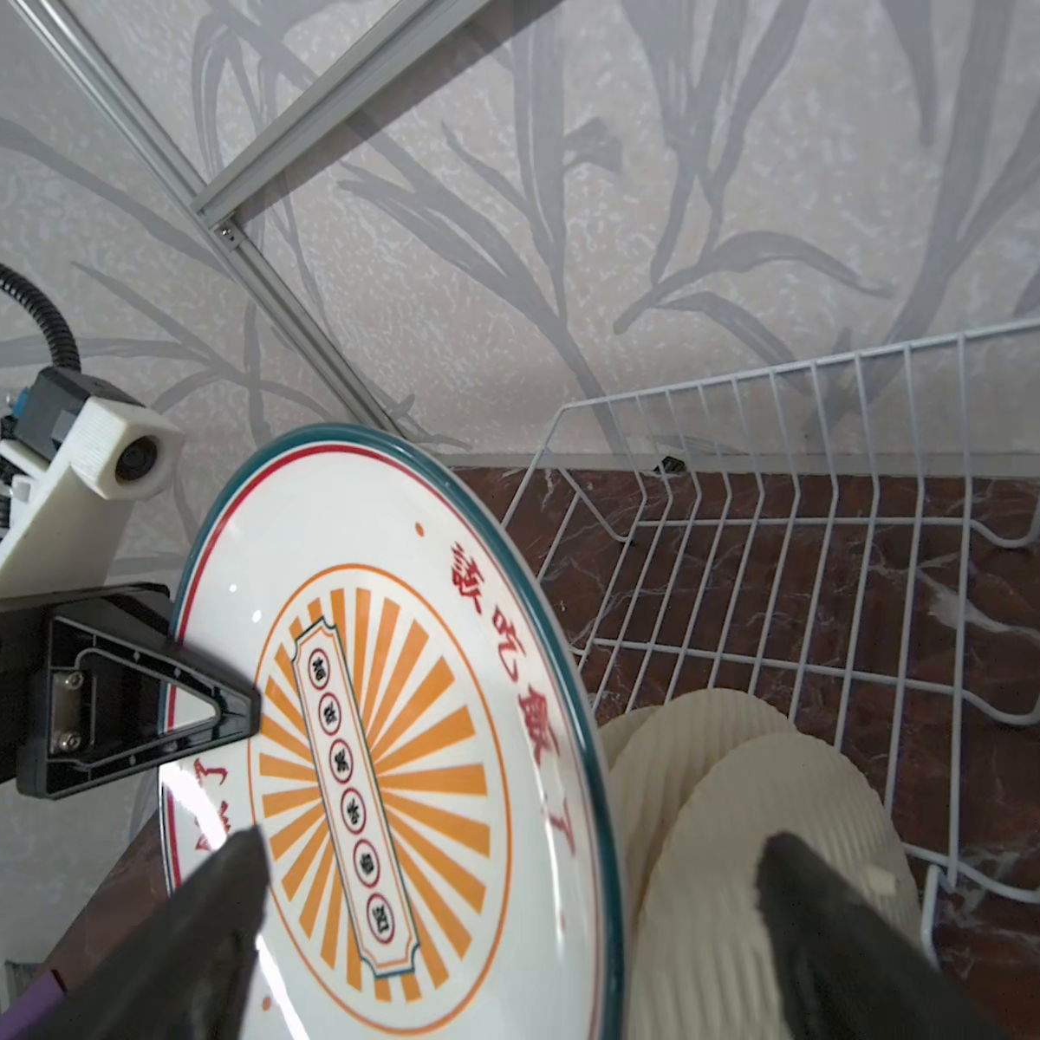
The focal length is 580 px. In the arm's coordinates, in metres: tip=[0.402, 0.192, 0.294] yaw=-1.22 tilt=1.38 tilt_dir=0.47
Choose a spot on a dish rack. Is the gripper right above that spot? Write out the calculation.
Dish rack: at (795, 543)
Spot straight below the gripper: (589, 919)
Error right in the image: about 0.087 m
Error up in the image: about 0.292 m
Image right, in the arm's axes = (cos(yaw), sin(yaw)) = (cos(-1.22), sin(-1.22)) = (0.344, -0.939)
Image up, in the arm's axes = (-sin(yaw), cos(yaw)) = (0.939, 0.344)
Move = error right * image right + error up * image up = 0.087 * (0.344, -0.939) + 0.292 * (0.939, 0.344) = (0.304, 0.019) m
New position = tip + move = (0.402, 0.192) + (0.304, 0.019) = (0.706, 0.211) m
Distance to move = sqrt(0.304^2 + 0.019^2) = 0.305 m
Lined up (within 0.02 m)? 0.305 >= 0.02, so no
